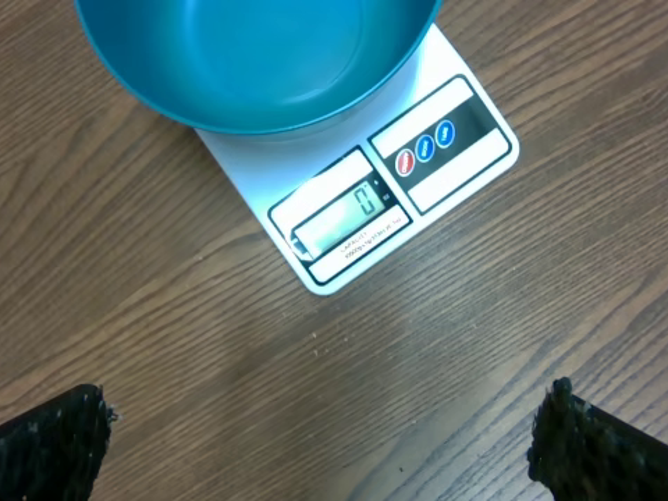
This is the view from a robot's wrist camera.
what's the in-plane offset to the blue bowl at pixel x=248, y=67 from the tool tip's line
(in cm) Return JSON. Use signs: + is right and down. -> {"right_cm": -4.7, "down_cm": -5.3}
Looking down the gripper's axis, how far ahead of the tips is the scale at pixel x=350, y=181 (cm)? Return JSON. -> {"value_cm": 18.5}
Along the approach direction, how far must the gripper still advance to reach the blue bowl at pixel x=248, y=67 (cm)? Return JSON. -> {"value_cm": 21.3}
